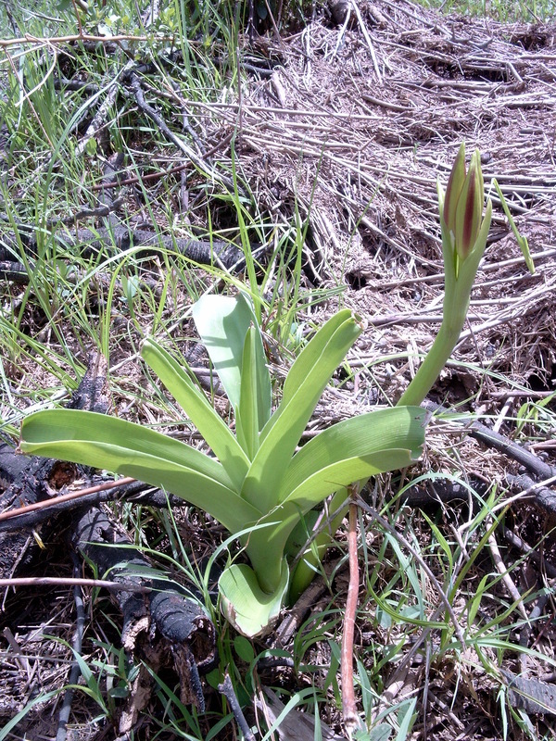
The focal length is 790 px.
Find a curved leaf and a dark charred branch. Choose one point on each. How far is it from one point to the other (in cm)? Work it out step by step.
Curved leaf: at (296, 408), depth ≈ 72.0 cm
Dark charred branch: at (154, 609), depth ≈ 72.7 cm
Offset in the image plane ≈ 22.8 cm
Depth offset = 72.7 - 72.0 = 0.7 cm
Distance = √(offset in the image plane² + depth offset²) = √(22.8² + 0.7²) = 22.8 cm
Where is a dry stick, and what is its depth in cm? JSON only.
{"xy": [350, 622], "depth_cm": 63.9}
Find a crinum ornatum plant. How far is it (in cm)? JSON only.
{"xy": [272, 431], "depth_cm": 72.1}
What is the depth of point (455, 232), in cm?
64.8
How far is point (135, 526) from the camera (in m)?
0.85
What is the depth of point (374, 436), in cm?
71.9
